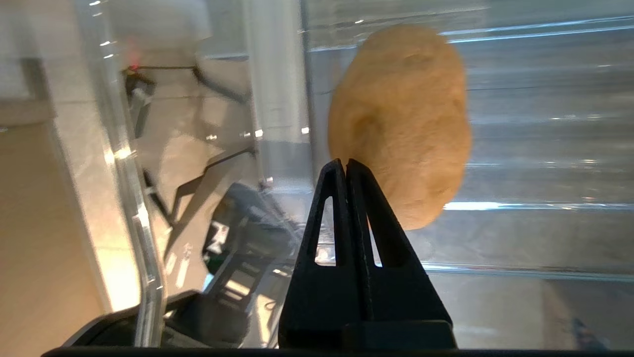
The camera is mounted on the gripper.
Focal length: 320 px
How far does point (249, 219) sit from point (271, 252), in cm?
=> Straight line: 11.8 centimeters.
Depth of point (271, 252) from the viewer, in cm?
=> Approximately 96.6 centimeters.
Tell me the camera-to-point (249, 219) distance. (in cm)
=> Close to 97.7 centimeters.
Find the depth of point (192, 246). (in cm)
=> 101.7 centimeters from the camera.
